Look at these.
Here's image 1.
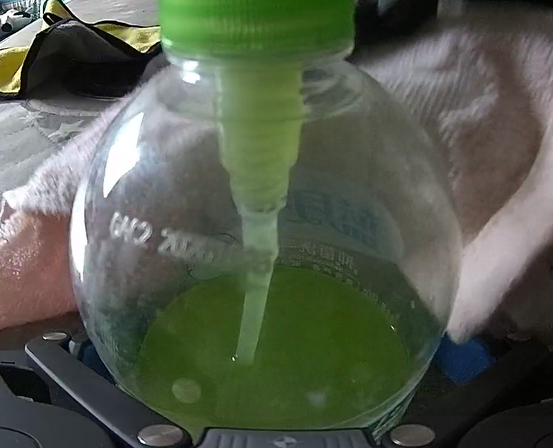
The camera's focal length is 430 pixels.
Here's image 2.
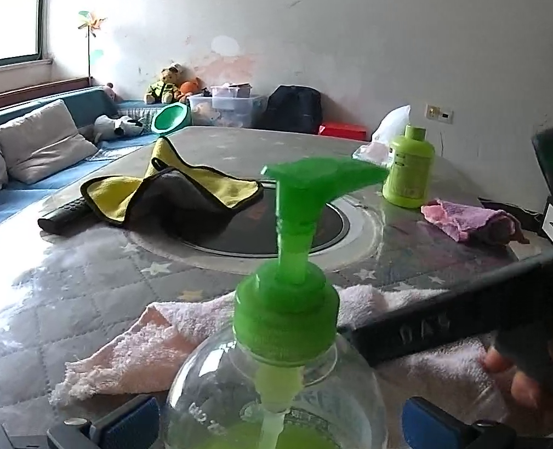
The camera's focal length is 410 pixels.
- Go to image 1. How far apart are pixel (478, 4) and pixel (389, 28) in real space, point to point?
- 1.1 inches.
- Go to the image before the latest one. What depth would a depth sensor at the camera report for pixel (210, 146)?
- 3.0 inches.
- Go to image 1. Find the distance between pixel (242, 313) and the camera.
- 3.2 inches.
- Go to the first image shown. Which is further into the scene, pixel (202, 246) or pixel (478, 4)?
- Pixel (478, 4).
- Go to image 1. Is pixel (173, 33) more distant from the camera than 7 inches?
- No.
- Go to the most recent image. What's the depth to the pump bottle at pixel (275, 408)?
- 4.5 inches.
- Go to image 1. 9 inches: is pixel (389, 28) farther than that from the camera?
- No.
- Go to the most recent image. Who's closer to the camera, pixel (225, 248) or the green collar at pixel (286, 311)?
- The green collar at pixel (286, 311).
